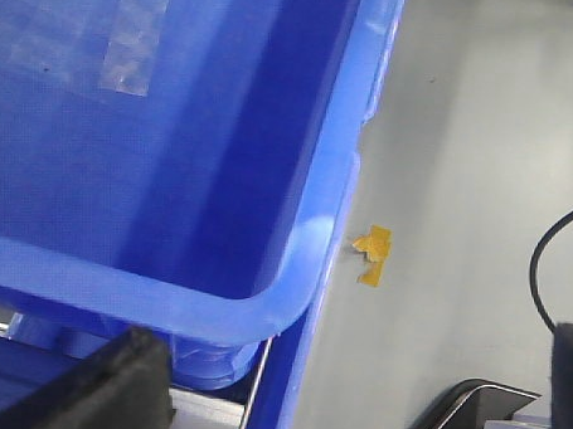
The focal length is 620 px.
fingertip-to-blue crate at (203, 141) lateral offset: 0.094 m to the left
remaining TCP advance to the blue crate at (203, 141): 0.302 m
